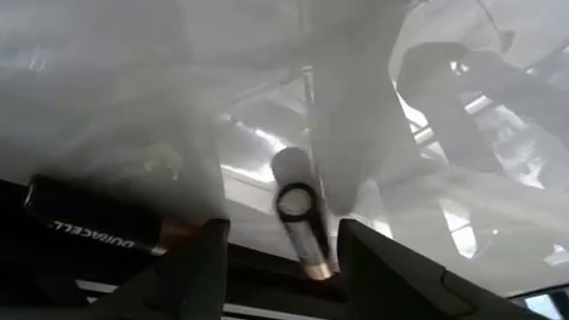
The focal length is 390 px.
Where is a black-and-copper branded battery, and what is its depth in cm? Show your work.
Position in the image: (75, 211)
Opposite edges: (99, 243), (112, 200)
Span in the image = √((112 − 99)² + (243 − 200)²) = 45 px
True span ≈ 1.1 cm
Distance from the camera = focal length × true span / span in the image = 390 × 1.1 / 45 = 9.5 cm
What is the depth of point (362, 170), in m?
0.095
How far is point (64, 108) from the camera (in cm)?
7.1
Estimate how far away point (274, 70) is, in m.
0.066
